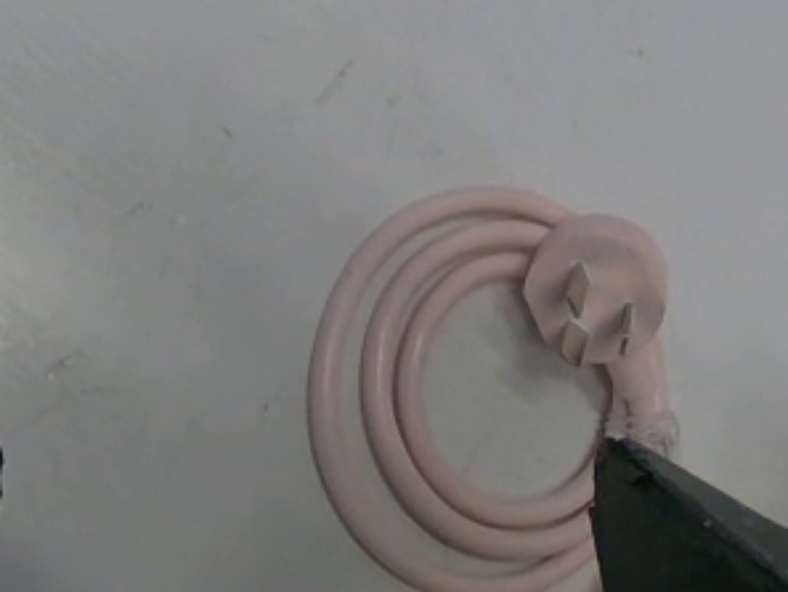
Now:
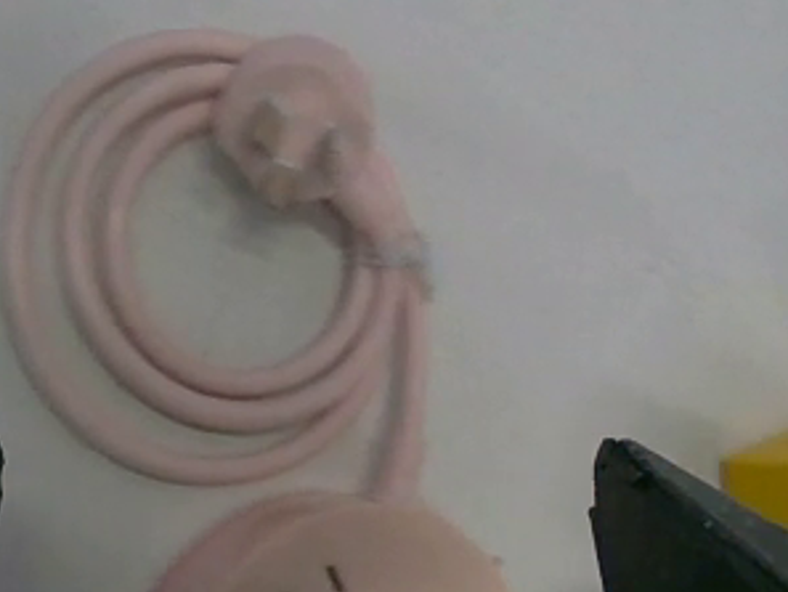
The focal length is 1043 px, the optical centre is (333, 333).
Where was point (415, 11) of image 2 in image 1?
[708, 217]
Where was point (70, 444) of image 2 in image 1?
[330, 522]
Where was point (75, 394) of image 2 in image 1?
[348, 479]
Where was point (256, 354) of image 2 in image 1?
[503, 487]
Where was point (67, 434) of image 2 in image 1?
[331, 512]
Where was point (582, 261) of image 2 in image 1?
out of view
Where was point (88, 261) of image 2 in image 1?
[387, 366]
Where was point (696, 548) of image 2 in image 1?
on the gripper
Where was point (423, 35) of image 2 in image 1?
[710, 240]
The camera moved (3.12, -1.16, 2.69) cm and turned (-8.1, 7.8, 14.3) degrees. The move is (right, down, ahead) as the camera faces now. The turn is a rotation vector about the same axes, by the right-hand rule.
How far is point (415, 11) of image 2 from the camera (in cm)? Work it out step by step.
Same point in image 1: (708, 217)
Lens distortion: small
With the camera's turn undone = (708, 217) rotated by (8.1, -7.8, -14.3) degrees = (507, 1)
Parallax in x = 507 - 415 = 92 px
Pixels from centre = 507 - 333 = 174 px
Depth = (focal length * move right - pixels from centre * move ahead) / parallax = (1043 * 3.12 - 174 * 2.69) / 92 = (3254.16 - 468.06) / 92 = 2786.1 / 92 = 30.3 cm
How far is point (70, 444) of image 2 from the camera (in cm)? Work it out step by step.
Same point in image 1: (330, 522)
Lens distortion: small
With the camera's turn undone = (330, 522) rotated by (8.1, -7.8, -14.3) degrees = (218, 387)
Parallax in x = 218 - 70 = 148 px
Pixels from centre = 218 - 333 = -115 px
Depth = (focal length * move right - pixels from centre * move ahead) / parallax = (1043 * 3.12 - (-115) * 2.69) / 148 = (3254.16 - (-309.35)) / 148 = 3563.51 / 148 = 24.1 cm
